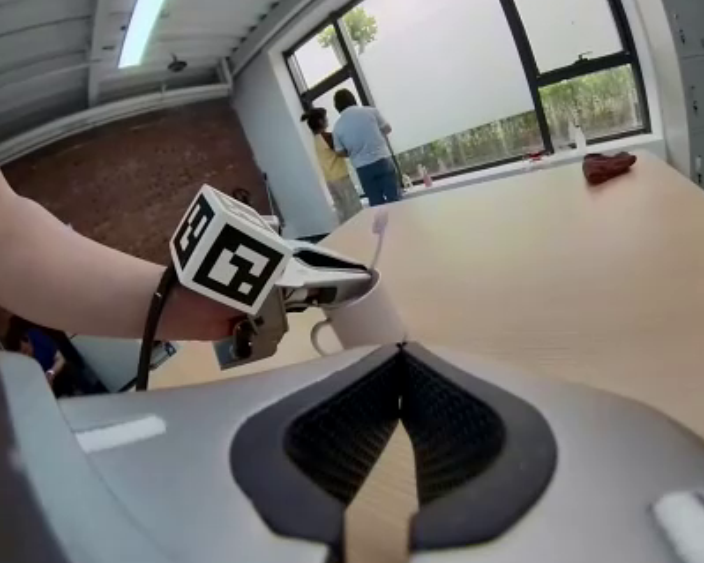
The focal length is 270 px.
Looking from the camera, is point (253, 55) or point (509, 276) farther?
point (253, 55)

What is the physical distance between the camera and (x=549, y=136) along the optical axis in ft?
5.43

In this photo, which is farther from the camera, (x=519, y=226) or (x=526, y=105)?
(x=526, y=105)

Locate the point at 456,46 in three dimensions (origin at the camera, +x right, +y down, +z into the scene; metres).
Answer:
(0.853, -2.051, 1.661)

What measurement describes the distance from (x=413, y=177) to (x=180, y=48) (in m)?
3.03

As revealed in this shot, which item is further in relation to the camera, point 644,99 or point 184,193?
point 184,193

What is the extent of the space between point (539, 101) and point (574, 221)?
7.038 ft

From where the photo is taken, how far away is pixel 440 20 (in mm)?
1573

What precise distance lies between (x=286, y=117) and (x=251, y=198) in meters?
1.32

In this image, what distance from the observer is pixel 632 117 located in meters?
1.16

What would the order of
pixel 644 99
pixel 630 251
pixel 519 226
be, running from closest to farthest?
pixel 630 251 → pixel 519 226 → pixel 644 99

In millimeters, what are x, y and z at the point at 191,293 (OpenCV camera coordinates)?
(-136, 15, 224)

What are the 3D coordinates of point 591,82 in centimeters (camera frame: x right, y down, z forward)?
(188.9, -152.2, 120.4)

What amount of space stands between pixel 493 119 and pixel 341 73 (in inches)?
69.88

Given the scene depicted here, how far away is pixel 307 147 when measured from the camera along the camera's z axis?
3.09 m

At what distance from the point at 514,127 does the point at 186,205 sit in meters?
3.84

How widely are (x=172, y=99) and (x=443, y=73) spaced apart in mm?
3177

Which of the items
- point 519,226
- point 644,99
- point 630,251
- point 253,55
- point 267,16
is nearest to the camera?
point 630,251

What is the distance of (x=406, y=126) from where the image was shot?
95.65 inches

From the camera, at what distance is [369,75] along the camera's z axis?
90.21 inches

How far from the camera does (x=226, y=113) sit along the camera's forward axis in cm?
332.7

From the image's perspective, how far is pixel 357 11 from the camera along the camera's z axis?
75.11 inches

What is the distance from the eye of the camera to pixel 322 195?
3.41 metres
